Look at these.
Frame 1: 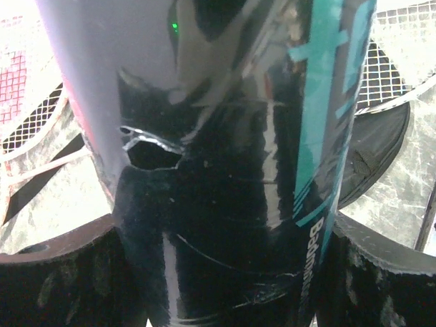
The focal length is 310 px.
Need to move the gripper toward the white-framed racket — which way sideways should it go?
right
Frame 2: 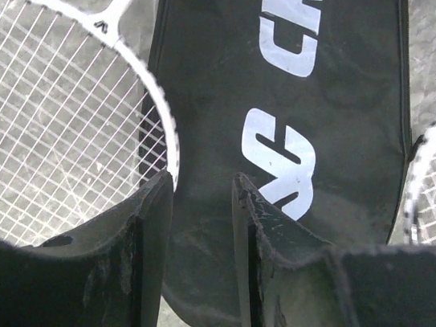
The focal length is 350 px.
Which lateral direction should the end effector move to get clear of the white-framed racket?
right
